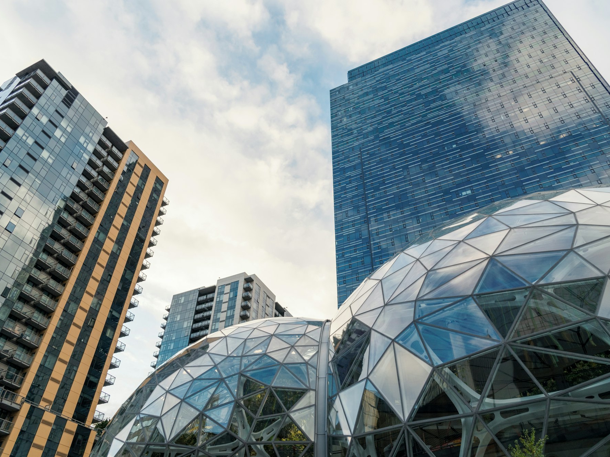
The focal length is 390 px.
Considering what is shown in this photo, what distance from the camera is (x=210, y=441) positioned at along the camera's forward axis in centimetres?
1301

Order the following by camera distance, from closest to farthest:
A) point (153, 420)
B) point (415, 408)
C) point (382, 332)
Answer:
point (415, 408)
point (382, 332)
point (153, 420)

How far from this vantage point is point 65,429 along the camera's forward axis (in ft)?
129

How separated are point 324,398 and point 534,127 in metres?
76.3

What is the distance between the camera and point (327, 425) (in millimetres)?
12598

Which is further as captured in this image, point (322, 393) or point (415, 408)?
point (322, 393)

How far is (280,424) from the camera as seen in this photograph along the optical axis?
12943 mm

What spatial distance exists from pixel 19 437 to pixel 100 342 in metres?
13.4

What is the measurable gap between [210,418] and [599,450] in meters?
11.1

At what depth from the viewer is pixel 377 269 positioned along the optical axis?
58.3 feet

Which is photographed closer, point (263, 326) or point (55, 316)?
point (263, 326)

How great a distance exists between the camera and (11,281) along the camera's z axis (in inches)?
1533

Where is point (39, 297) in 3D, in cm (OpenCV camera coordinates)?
(-2820, 736, 4170)

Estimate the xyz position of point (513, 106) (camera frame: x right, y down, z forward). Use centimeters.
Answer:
(4173, -2430, 7699)

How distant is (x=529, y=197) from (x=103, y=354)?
48944 millimetres

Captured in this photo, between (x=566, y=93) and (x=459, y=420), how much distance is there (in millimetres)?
83803

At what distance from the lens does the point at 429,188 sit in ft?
249

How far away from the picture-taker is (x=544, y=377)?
8.53 metres

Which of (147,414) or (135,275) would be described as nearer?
(147,414)

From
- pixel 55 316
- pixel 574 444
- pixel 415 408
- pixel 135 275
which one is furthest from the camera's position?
pixel 135 275

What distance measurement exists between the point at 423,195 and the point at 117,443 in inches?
2736

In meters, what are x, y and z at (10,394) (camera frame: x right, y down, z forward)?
(-26.94, 15.23, 35.99)

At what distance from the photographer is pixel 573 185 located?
62357 millimetres
